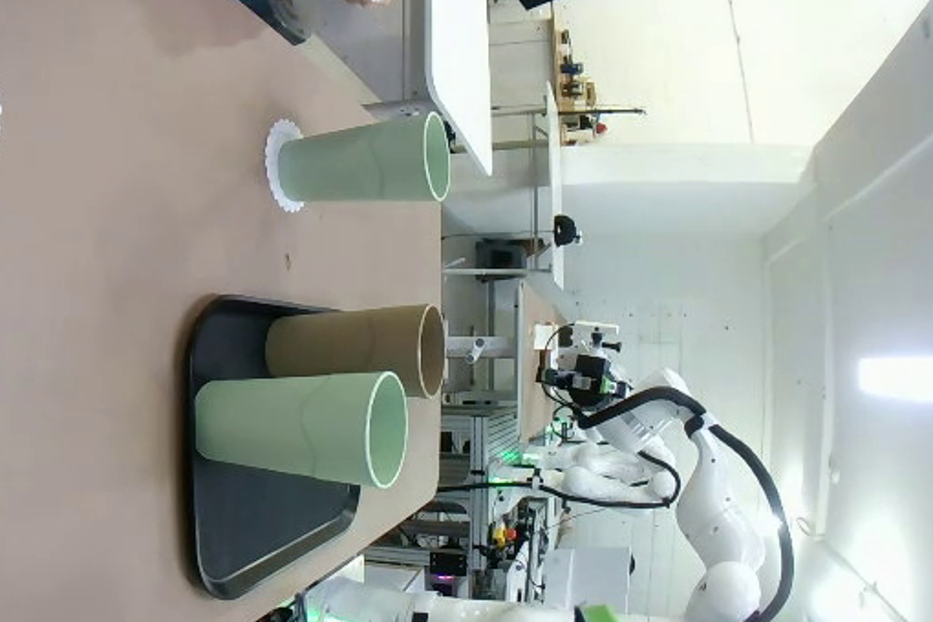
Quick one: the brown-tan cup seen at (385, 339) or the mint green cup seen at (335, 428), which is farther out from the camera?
The brown-tan cup
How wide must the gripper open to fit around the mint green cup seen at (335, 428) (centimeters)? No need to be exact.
7 cm
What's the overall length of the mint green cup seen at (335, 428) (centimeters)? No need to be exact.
16 cm
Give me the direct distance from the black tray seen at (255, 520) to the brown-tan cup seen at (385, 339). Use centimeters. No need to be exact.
21 cm
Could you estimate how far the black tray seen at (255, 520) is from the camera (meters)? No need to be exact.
0.61 m
